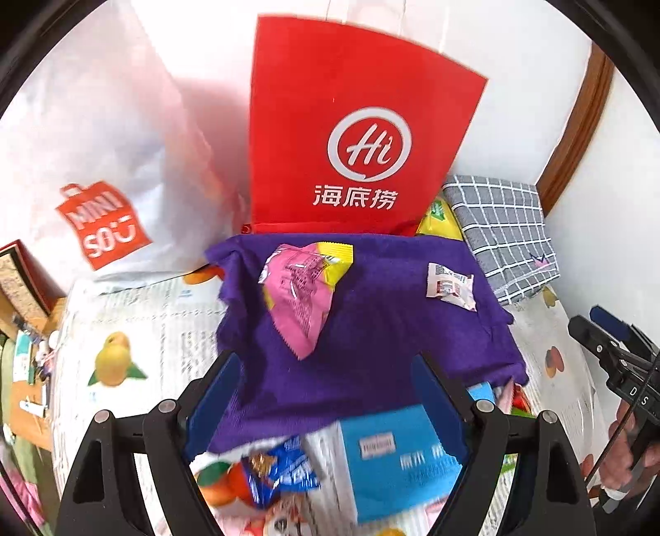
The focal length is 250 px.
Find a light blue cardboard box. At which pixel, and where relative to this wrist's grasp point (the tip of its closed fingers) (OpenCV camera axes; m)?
[395, 458], offset (0.051, 0.089, 0.017)

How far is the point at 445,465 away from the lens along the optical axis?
0.145m

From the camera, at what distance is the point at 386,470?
0.142 m

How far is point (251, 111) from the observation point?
165mm

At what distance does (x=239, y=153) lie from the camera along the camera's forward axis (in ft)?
0.934

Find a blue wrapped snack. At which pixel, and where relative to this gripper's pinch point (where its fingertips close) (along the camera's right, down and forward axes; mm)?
[280, 470], offset (-36, 115, 34)

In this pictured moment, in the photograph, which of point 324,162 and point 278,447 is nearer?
point 278,447

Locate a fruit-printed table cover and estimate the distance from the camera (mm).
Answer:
(123, 330), 217 mm

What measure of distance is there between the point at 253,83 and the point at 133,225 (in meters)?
0.160

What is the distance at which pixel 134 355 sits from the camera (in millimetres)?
206

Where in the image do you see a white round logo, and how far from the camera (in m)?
(351, 136), 0.202 m

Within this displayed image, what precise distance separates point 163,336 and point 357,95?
0.298 metres

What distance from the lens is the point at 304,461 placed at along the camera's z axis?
0.568 feet

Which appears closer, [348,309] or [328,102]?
[328,102]

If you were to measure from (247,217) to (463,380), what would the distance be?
33.9cm

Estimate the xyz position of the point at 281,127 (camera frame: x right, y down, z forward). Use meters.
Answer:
(-0.037, -0.136, 0.183)

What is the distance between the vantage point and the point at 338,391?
0.748 feet

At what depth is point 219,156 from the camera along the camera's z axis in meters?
0.280

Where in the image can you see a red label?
(104, 225)

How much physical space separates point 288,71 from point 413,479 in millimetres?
320

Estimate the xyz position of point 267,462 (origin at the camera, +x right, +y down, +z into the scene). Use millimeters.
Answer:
(-49, 146, 170)

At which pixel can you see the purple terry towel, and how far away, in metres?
[371, 330], 0.274 metres
